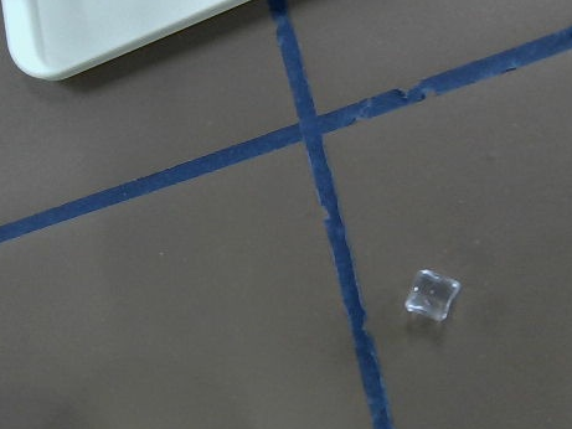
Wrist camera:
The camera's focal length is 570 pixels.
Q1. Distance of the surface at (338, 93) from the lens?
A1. around 0.292 metres

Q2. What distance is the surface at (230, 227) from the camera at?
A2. around 0.305 metres

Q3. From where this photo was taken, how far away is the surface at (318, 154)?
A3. around 0.292 metres

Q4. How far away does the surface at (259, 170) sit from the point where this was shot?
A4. around 0.303 metres

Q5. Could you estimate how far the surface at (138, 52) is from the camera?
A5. around 0.339 metres

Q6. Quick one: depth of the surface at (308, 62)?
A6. around 0.300 metres

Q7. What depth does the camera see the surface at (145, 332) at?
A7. around 0.316 metres

